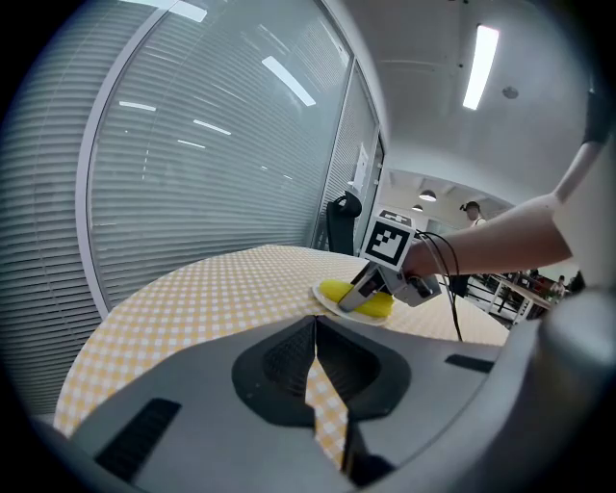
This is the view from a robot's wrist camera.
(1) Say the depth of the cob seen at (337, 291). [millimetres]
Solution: Roughly 293 mm.
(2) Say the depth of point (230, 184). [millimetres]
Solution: Roughly 449 mm.
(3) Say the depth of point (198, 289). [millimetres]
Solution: Roughly 237 mm.
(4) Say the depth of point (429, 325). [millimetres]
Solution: Roughly 255 mm.
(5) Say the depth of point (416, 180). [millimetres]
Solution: Roughly 2356 mm.
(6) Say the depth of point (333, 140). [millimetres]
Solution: Roughly 856 mm.
